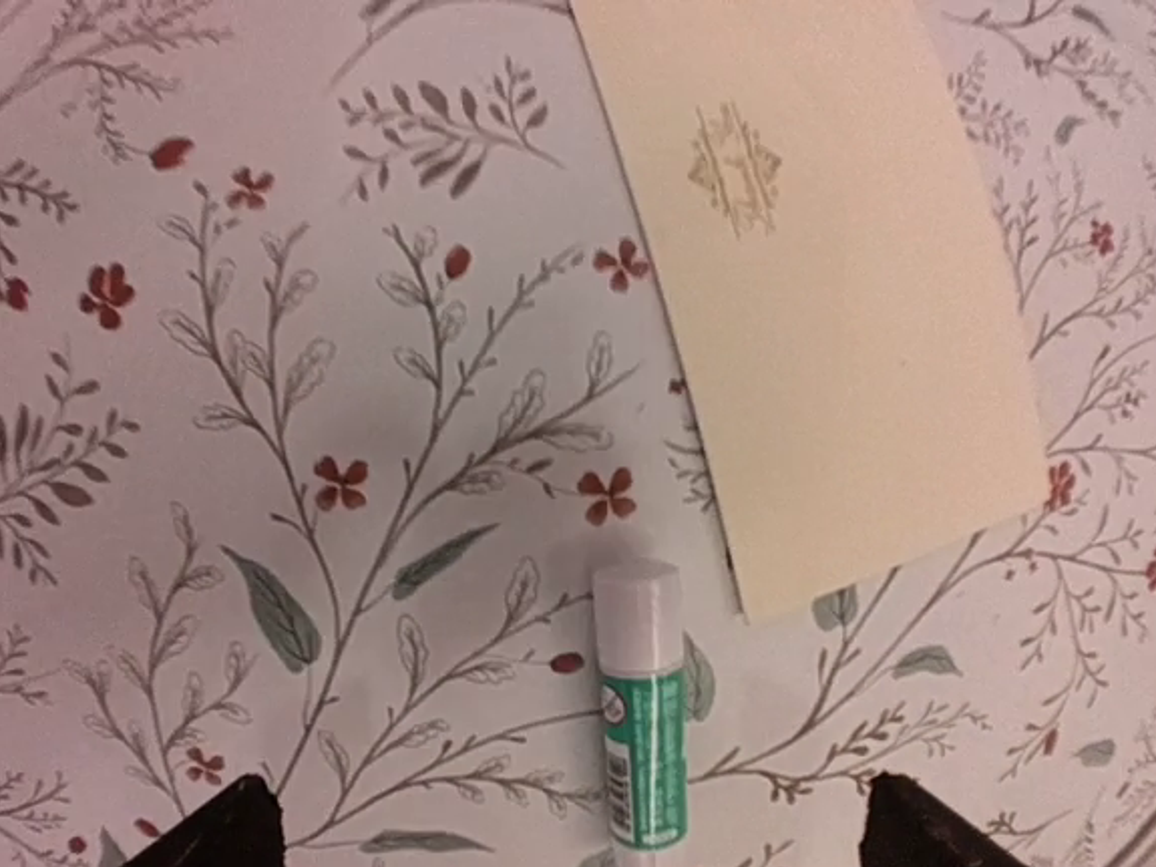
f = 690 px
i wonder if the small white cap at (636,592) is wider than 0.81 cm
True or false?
true
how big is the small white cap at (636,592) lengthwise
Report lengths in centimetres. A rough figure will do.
roughly 3 cm
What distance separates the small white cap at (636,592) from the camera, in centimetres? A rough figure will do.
roughly 15 cm
